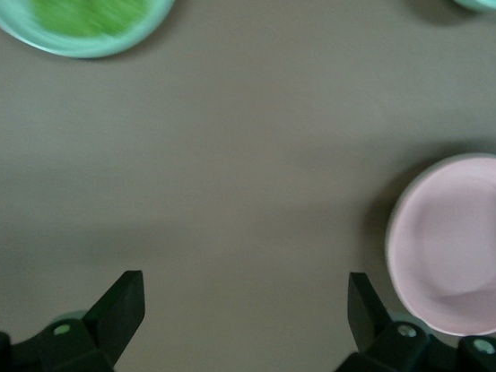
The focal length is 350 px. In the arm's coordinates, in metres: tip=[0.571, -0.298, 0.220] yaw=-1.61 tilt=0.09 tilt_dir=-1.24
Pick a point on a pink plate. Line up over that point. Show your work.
Pink plate: at (460, 237)
Spot straight below the gripper: (241, 206)
Offset right in the image ≈ 0.246 m
Offset up in the image ≈ -0.040 m
Image right, in the arm's axes = (cos(yaw), sin(yaw)) = (cos(-1.61), sin(-1.61)) = (-0.039, -0.999)
Image up, in the arm's axes = (-sin(yaw), cos(yaw)) = (0.999, -0.039)
Move = offset right · image right + offset up · image up = 0.246 · (-0.039, -0.999) + (-0.040) · (0.999, -0.039) = (-0.050, -0.244) m
New position = tip + move = (0.571, -0.298) + (-0.050, -0.244) = (0.521, -0.542) m
Length of the move = √((-0.050)² + (-0.244)²) = 0.249 m
Lined up already (within 0.02 m)? 0.249 ≥ 0.02, so no
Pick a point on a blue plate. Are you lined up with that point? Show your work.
Blue plate: at (2, 0)
Spot straight below the gripper: (241, 206)
Offset right in the image ≈ -0.227 m
Offset up in the image ≈ 0.212 m
Image right, in the arm's axes = (cos(yaw), sin(yaw)) = (cos(-1.61), sin(-1.61)) = (-0.039, -0.999)
Image up, in the arm's axes = (-sin(yaw), cos(yaw)) = (0.999, -0.039)
Move = offset right · image right + offset up · image up = -0.227 · (-0.039, -0.999) + 0.212 · (0.999, -0.039) = (0.221, 0.219) m
New position = tip + move = (0.571, -0.298) + (0.221, 0.219) = (0.792, -0.079) m
Length of the move = √(0.221² + 0.219²) = 0.311 m
Lined up (within 0.02 m)? 0.311 ≥ 0.02, so no
